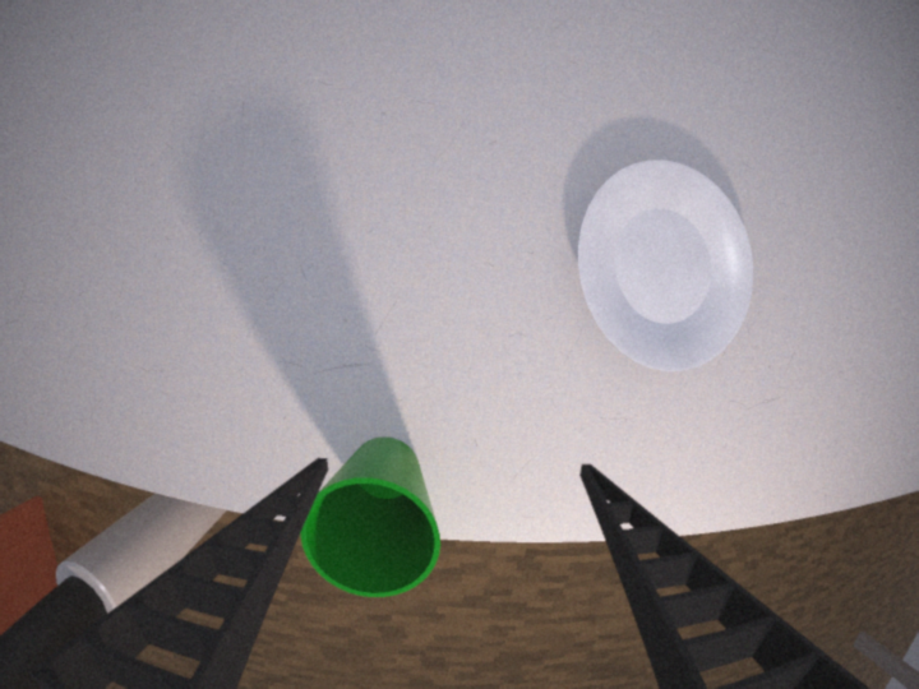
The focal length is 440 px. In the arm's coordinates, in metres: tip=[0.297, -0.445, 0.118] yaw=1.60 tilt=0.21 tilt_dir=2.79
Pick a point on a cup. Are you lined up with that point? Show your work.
Cup: pixel (374, 523)
Going straight down, the gripper lands at: (436, 378)
Error right in the image: about -0.042 m
Error up in the image: about -0.093 m
Image right, in the arm's axes = (cos(yaw), sin(yaw)) = (cos(1.60), sin(1.60)) = (-0.029, 1.000)
Image up, in the arm's axes = (-sin(yaw), cos(yaw)) = (-1.000, -0.029)
Move = error right * image right + error up * image up = -0.042 * (-0.029, 1.000) + (-0.093) * (-1.000, -0.029) = (0.094, -0.039) m
New position = tip + move = (0.297, -0.445) + (0.094, -0.039) = (0.391, -0.484) m
Length of the move = sqrt(0.094^2 + (-0.039)^2) = 0.102 m
Lined up (within 0.02 m)? 0.102 >= 0.02, so no
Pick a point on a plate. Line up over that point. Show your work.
Plate: pixel (665, 266)
Going straight down, the gripper lands at: (436, 378)
Error right in the image: about 0.175 m
Error up in the image: about 0.087 m
Image right, in the arm's axes = (cos(yaw), sin(yaw)) = (cos(1.60), sin(1.60)) = (-0.029, 1.000)
Image up, in the arm's axes = (-sin(yaw), cos(yaw)) = (-1.000, -0.029)
Move = error right * image right + error up * image up = 0.175 * (-0.029, 1.000) + 0.087 * (-1.000, -0.029) = (-0.092, 0.172) m
New position = tip + move = (0.297, -0.445) + (-0.092, 0.172) = (0.205, -0.273) m
Length of the move = sqrt((-0.092)^2 + 0.172^2) = 0.195 m
Lined up before moving (within 0.02 m)? 0.195 >= 0.02, so no
